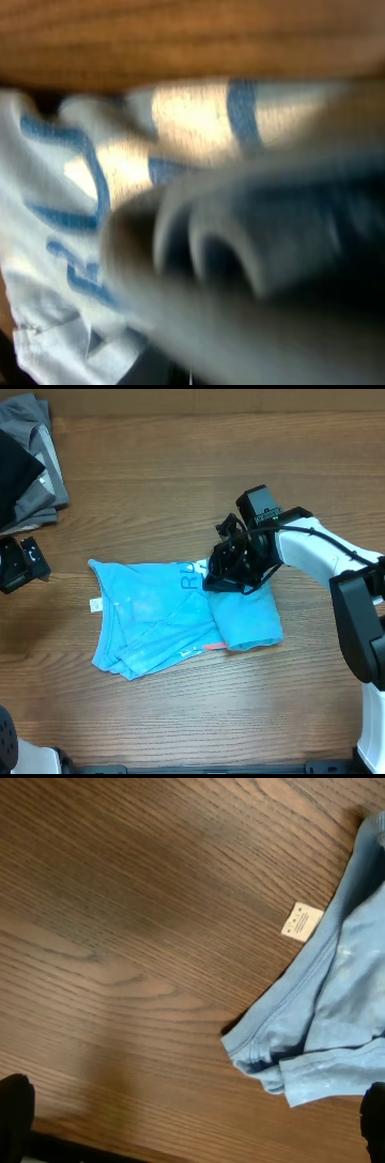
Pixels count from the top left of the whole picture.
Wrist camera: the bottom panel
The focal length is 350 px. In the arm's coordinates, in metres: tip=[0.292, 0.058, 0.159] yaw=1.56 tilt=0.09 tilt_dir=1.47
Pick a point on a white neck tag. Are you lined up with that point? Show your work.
White neck tag: at (303, 922)
Going straight down, the gripper lands at: (178, 911)
Gap right in the image ≈ 0.092 m
Gap up in the image ≈ -0.009 m
Image right, in the arm's axes = (cos(yaw), sin(yaw)) = (cos(1.56), sin(1.56)) = (0.011, 1.000)
Image up, in the arm's axes = (-sin(yaw), cos(yaw)) = (-1.000, 0.011)
Move = gap right × image right + gap up × image up = 0.092 × (0.011, 1.000) + (-0.009) × (-1.000, 0.011) = (0.010, 0.092) m
New position = tip + move = (0.292, 0.058) + (0.010, 0.092) = (0.302, 0.150) m
Length of the move = √(0.010² + 0.092²) = 0.093 m
Lined up (within 0.02 m)? 0.093 ≥ 0.02, so no
